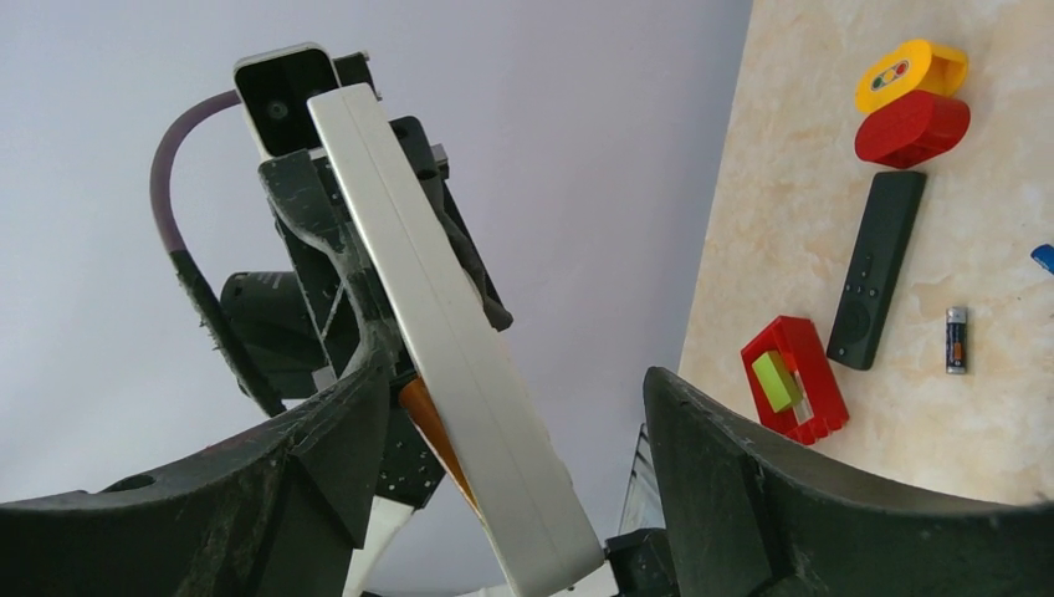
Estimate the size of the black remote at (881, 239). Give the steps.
Real size ≈ 14.9 cm
Edge pixels: (845, 364), (902, 171)
Size in the image = √((902 − 845)² + (364 − 171)²) = 201 px
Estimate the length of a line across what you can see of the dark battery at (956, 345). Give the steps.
Real size ≈ 4.2 cm
Edge pixels: (956, 307), (956, 373)
Size in the image = 373 − 307 = 66 px
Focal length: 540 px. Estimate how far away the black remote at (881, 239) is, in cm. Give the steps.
Depth = focal length × real size / size in the image = 540 × 14.9 / 201 = 40.0 cm
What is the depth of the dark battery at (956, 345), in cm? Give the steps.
Depth = focal length × real size / size in the image = 540 × 4.2 / 66 = 34.4 cm
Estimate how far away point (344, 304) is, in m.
0.180
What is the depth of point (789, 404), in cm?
47.2
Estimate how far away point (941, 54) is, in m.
0.359
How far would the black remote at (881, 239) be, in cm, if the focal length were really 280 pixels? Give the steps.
Depth = focal length × real size / size in the image = 280 × 14.9 / 201 = 20.8 cm
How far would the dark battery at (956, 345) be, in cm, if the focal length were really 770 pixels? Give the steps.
Depth = focal length × real size / size in the image = 770 × 4.2 / 66 = 49.0 cm
